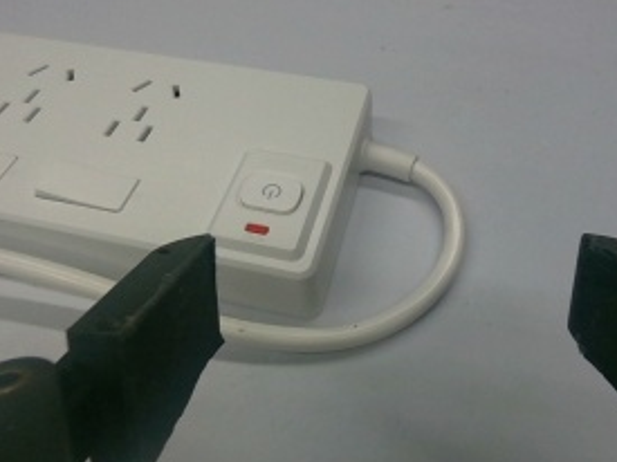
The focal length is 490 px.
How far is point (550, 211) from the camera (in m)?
0.178
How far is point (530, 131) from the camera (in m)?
0.202
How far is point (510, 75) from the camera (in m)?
0.224
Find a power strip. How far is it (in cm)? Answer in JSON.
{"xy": [75, 153], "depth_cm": 16.0}
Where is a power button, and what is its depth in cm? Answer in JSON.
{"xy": [272, 191], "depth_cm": 14.7}
